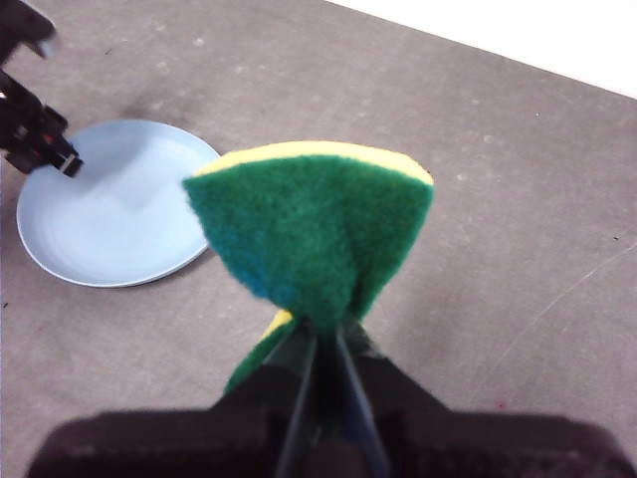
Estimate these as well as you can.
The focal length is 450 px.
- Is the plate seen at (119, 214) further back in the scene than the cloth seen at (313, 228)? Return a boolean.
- True
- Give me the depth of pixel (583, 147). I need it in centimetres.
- Approximately 60.1 cm.
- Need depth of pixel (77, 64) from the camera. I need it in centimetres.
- Approximately 59.1 cm.
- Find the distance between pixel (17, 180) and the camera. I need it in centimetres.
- Approximately 48.1 cm.
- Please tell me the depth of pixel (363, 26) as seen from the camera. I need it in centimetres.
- Approximately 70.9 cm.
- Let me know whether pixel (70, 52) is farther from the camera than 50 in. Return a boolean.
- False
